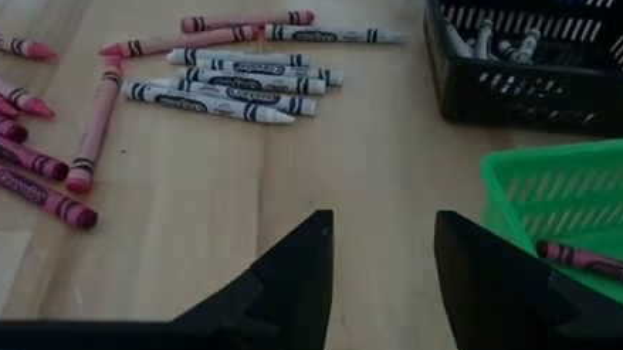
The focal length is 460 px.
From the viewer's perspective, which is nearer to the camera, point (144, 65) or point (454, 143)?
point (454, 143)

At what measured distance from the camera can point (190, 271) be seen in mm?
193

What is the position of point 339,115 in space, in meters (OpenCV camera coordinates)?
(0.016, -0.033, 0.254)

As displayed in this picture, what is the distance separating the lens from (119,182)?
0.218m

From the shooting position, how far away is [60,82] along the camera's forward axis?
0.257 meters

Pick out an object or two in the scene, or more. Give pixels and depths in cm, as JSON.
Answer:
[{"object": "thin wax crayons", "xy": [237, 80], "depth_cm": 25.8}]

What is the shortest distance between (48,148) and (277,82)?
0.117 metres

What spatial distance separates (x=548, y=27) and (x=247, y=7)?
0.206 m

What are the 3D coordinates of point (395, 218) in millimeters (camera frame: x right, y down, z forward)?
(39, 20, 214)

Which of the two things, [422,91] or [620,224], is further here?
[422,91]

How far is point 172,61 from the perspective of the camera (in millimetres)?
270

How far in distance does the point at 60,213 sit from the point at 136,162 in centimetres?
4.0

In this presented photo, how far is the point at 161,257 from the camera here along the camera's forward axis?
197 mm

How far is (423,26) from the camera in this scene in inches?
12.30

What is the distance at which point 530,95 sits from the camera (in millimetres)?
224

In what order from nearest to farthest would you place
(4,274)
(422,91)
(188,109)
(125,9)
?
(4,274)
(188,109)
(422,91)
(125,9)

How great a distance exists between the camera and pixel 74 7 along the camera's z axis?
300 millimetres

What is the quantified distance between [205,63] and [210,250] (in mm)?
117
